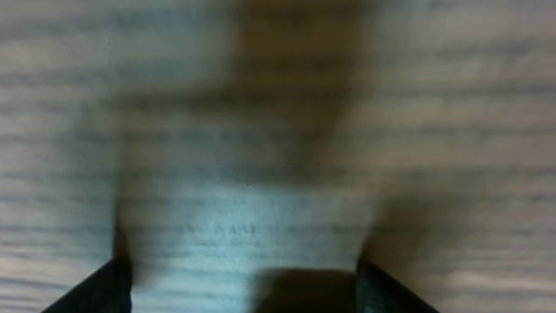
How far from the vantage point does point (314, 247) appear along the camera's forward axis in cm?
9.4

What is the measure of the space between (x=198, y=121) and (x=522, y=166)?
72mm

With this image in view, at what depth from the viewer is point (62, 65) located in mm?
69

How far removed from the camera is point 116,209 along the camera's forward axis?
8.6cm

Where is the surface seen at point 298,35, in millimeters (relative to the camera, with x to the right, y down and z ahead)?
(4, -23, 68)

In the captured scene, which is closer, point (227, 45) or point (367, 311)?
point (227, 45)

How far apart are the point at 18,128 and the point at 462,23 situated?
3.67 inches

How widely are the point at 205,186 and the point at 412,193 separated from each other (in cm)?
4.8

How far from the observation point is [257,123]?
0.251ft

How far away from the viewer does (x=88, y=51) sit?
6.8cm

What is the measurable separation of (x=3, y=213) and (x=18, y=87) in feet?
0.117

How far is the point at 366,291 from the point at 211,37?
68 millimetres

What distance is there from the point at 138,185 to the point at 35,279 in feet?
0.154

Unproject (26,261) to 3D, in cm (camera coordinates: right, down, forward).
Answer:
(-6.8, 2.9, 9.3)

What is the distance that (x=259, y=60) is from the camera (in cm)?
7.0

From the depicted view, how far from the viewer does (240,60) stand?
0.230 ft

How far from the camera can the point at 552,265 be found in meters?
0.100

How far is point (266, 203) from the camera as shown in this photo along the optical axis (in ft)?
0.285

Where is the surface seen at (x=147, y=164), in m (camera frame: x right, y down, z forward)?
(-0.030, 0.002, 0.080)

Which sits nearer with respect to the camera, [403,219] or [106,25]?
[106,25]

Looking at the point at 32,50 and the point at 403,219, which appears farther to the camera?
the point at 403,219
